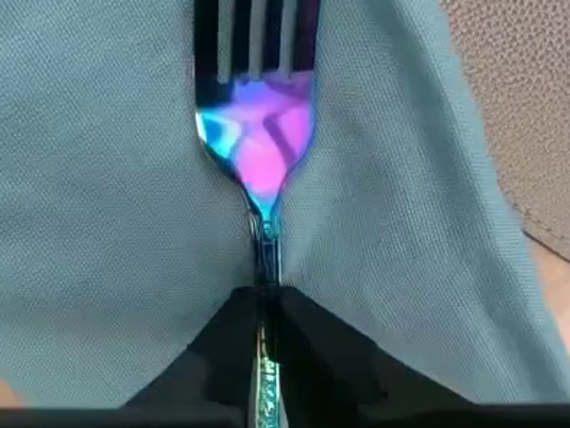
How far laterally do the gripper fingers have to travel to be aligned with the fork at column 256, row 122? Left 0.3 centimetres
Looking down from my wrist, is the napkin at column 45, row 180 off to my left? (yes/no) Yes
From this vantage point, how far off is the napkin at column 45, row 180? About 10.0 centimetres
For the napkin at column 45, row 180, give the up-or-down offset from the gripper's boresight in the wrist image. Up 3.1 centimetres
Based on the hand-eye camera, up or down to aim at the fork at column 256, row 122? Up
